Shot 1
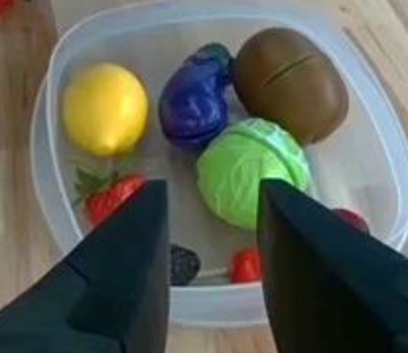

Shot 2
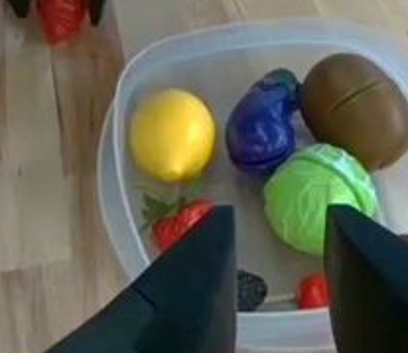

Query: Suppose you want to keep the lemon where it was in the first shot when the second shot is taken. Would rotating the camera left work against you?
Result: Yes
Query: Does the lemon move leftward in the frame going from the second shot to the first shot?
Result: Yes
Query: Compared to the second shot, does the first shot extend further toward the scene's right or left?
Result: Right
